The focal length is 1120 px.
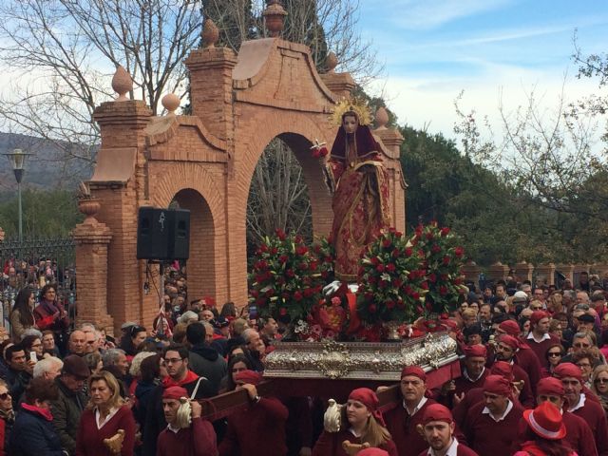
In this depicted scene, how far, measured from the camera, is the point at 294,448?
30.9 ft

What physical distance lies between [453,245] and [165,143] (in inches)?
331

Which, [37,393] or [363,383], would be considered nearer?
[37,393]

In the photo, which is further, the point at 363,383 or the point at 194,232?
the point at 194,232

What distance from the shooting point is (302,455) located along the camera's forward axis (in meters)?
9.22

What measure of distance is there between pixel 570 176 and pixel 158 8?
11.7 meters

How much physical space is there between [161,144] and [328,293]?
338 inches

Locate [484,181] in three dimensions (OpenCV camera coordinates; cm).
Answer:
(550, -140, 3409)

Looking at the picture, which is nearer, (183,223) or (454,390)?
(454,390)

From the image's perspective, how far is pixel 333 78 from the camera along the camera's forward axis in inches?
955

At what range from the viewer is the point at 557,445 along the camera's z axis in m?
6.62

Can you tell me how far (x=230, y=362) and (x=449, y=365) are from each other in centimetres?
198

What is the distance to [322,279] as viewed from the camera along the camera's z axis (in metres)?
10.8

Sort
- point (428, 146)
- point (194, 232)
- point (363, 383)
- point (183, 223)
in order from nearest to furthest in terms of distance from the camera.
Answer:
point (363, 383) < point (183, 223) < point (194, 232) < point (428, 146)

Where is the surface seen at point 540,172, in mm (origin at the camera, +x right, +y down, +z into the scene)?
(6176, -1454, 29344)

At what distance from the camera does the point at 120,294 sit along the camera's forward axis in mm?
17625

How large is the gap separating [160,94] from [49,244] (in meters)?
14.2

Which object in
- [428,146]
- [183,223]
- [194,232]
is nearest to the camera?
[183,223]

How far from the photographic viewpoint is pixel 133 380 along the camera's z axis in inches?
391

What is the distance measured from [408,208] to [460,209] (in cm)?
408

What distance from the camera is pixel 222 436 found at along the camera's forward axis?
369 inches

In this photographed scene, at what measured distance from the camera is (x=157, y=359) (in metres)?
9.26

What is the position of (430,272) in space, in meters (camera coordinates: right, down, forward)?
(1.21, 0.42, 10.71)
